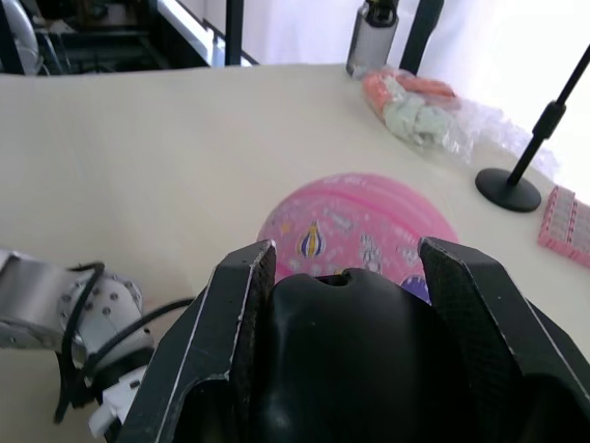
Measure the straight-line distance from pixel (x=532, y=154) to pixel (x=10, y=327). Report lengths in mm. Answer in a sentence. In the real scene, pixel (x=532, y=154) and pixel (x=10, y=327) are separated by 628 millimeters, point to point.
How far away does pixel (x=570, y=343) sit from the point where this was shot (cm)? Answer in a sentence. Pixel (x=570, y=343) appears at a camera distance of 5.8 centimeters.
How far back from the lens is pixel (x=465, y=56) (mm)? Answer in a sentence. Pixel (x=465, y=56) is at a depth of 891 millimeters.
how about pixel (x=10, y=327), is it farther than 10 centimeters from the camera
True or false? true
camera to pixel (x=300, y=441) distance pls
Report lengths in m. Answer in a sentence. The range from the camera to pixel (x=300, y=441) is 0.060 meters.
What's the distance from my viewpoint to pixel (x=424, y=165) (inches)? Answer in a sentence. The depth of pixel (x=424, y=165) is 25.1 inches.
